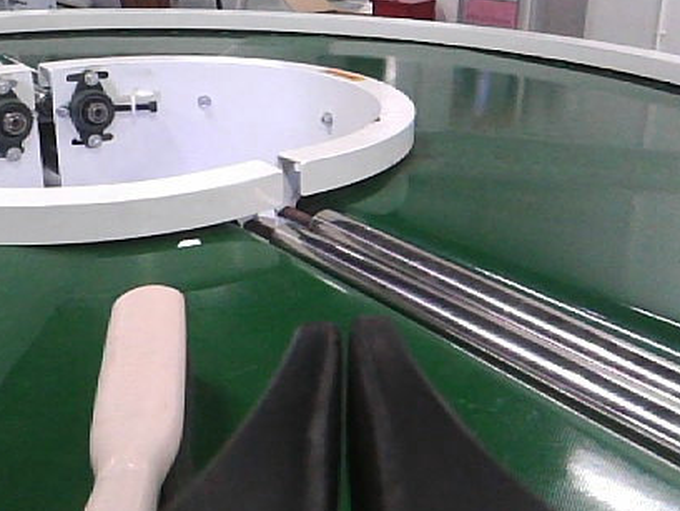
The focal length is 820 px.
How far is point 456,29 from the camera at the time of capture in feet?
4.981

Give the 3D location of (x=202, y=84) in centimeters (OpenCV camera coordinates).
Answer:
(-19.3, -24.0, 113.5)

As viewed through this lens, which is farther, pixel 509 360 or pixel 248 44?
pixel 248 44

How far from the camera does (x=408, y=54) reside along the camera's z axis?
1.433 metres

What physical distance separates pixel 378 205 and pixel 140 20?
1075 mm

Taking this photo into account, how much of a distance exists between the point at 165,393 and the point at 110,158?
847 mm

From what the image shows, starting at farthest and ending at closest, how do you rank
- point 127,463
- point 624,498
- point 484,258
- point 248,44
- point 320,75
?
point 248,44 > point 320,75 > point 484,258 > point 624,498 > point 127,463

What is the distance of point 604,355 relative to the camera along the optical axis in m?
0.496

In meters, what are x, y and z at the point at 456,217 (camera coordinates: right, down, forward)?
(0.100, -0.033, 0.705)

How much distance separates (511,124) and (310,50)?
583 millimetres

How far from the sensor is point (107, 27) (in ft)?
5.230

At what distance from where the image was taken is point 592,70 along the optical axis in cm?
131.1

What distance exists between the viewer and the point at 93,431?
1.102ft

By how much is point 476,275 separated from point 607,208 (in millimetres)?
203

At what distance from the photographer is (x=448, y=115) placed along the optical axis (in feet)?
3.379

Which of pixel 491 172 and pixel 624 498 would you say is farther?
pixel 491 172

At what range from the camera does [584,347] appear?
0.506m

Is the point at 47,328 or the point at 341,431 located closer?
the point at 341,431

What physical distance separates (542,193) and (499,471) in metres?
0.706

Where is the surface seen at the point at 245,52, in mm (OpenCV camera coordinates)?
(-171, -366, 1455)

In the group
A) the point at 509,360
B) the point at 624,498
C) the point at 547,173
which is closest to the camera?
the point at 624,498

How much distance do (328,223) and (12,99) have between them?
0.556m

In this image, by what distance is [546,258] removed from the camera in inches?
24.70
